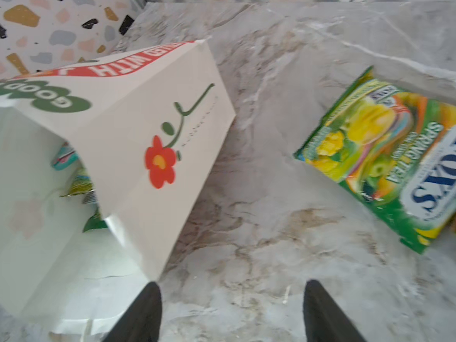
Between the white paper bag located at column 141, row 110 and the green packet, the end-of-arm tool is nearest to the white paper bag.
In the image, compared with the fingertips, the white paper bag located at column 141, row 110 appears higher.
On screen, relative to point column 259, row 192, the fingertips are lower.
